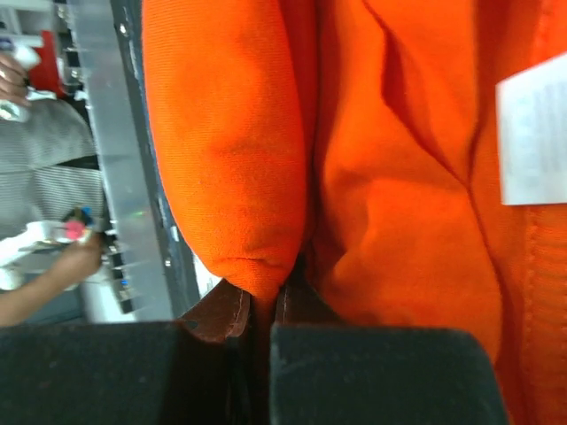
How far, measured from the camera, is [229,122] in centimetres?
9.4

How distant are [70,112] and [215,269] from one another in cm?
102.3

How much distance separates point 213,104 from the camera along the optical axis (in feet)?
0.308

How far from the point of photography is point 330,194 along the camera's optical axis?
0.109 metres

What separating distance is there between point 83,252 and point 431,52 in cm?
104.0

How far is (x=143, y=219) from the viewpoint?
0.458m

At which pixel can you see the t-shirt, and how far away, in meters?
[221,150], 0.095 meters

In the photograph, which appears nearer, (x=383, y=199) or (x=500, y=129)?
(x=500, y=129)

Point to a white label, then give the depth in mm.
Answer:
(532, 133), 67 mm

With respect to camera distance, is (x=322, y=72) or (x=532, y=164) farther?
(x=322, y=72)

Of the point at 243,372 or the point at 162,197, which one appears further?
the point at 162,197

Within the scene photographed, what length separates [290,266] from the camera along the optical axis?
0.357 ft

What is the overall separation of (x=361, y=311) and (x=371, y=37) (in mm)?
78

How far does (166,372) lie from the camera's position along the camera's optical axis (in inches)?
1.33

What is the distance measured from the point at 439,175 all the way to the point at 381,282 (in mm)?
34

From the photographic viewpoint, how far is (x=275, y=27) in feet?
0.303

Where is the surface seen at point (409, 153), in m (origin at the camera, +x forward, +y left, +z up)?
(0.089, -0.032, 0.016)

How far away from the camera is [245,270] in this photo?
0.101m

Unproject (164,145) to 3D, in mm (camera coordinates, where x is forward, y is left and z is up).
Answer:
(102, 36, 20)
